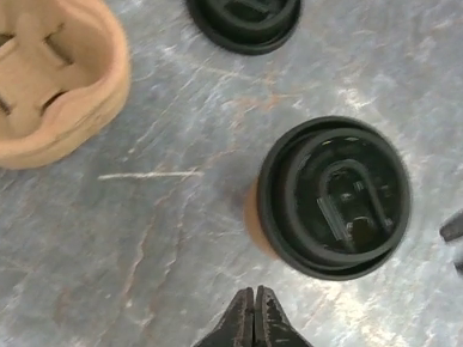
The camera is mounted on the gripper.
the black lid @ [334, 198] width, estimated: 8.3 centimetres.
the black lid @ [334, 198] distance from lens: 24.6 centimetres.
